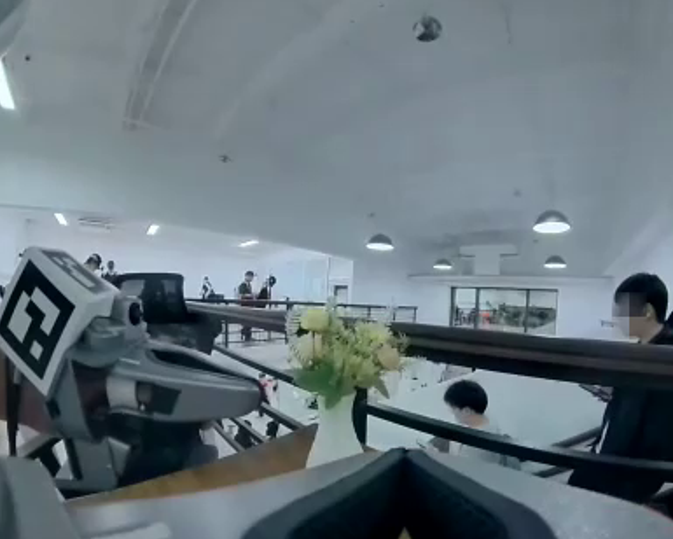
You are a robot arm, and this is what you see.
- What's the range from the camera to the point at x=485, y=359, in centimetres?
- Maybe 41.1 cm.
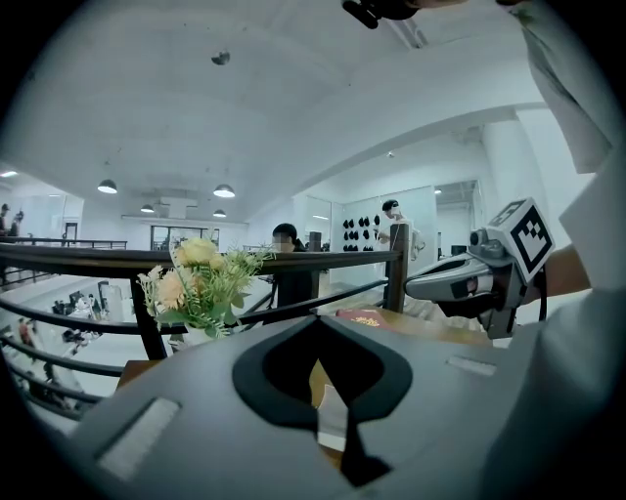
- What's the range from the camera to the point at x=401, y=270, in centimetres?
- Maybe 115.6 cm.
